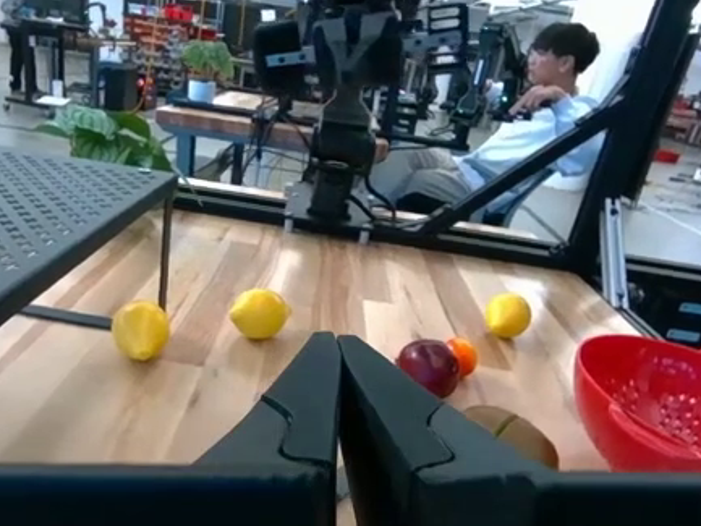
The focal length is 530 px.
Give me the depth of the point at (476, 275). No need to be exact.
About 70 cm from the camera.
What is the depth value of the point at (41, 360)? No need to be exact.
36 cm or so.
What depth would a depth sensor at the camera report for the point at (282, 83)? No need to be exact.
I'd estimate 50 cm.
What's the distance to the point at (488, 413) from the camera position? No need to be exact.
Its depth is about 35 cm.
